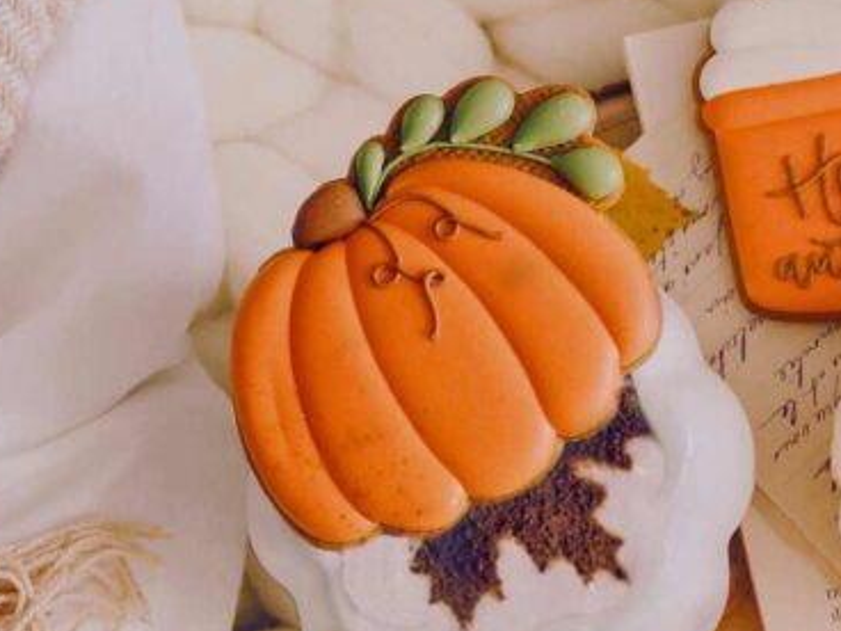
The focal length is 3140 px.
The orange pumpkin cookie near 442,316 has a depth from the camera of 643 mm.
